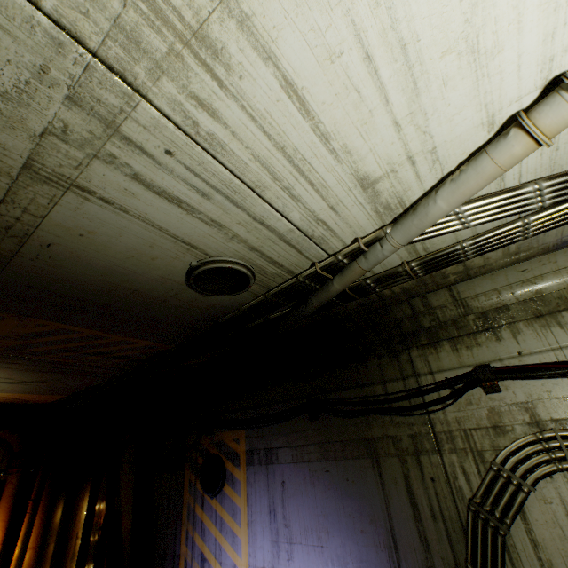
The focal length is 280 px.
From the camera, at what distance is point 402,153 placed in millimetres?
2248

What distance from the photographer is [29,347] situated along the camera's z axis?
505 centimetres

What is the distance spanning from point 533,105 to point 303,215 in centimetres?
184

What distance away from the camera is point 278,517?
5297 mm

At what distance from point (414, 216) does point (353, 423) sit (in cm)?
395

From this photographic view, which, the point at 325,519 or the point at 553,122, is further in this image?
the point at 325,519

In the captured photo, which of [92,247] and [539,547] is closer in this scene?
[92,247]

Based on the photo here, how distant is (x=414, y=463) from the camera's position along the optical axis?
4.32 m

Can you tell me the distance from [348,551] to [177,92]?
20.4ft

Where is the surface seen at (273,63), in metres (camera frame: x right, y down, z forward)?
(-0.06, -1.26, 1.63)

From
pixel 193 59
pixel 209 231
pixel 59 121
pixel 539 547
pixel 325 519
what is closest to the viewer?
pixel 193 59

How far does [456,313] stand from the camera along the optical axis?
465cm

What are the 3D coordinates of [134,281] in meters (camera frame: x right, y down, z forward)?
(-1.84, -0.03, 3.50)

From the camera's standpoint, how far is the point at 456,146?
2.24m

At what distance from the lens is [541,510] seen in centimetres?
341

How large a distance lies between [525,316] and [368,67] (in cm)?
425

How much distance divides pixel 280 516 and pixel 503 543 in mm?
3480

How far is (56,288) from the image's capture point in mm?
3471

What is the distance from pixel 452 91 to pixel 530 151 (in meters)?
0.72

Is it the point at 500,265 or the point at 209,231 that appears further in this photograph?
the point at 500,265

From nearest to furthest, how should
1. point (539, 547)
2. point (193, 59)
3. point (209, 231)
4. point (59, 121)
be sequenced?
point (193, 59)
point (59, 121)
point (209, 231)
point (539, 547)

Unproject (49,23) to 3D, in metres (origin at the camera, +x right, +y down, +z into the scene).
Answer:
(-1.15, -1.28, 1.39)

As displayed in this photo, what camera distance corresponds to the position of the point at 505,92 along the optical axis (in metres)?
1.90
